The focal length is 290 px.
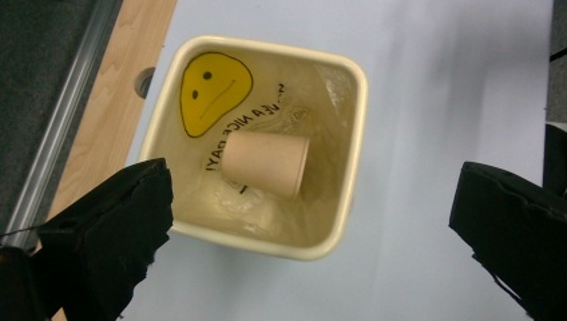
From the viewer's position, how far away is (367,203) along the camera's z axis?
0.342m

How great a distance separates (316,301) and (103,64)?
440 millimetres

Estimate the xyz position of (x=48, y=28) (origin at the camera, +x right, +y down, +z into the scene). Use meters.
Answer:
(-0.990, -0.557, 1.214)

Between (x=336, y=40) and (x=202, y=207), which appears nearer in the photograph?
(x=202, y=207)

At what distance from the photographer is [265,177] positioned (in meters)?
0.287

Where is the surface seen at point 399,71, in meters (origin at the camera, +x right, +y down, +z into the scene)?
(0.149, -0.115, 0.372)

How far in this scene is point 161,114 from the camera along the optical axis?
223 millimetres

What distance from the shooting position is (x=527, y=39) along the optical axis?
1.212 feet

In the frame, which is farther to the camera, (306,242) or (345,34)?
(345,34)

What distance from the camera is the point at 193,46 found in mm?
233

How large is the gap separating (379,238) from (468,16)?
0.315m

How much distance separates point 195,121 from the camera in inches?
10.67

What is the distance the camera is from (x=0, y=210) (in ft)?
3.548

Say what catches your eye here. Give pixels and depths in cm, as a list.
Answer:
- bin (356, 126): 21.2 cm
- cup (265, 162): 28.5 cm

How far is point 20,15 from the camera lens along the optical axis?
1237 mm

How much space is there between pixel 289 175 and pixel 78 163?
1.036 feet

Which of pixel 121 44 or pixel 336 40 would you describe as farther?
pixel 121 44

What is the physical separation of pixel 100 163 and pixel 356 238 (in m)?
0.352
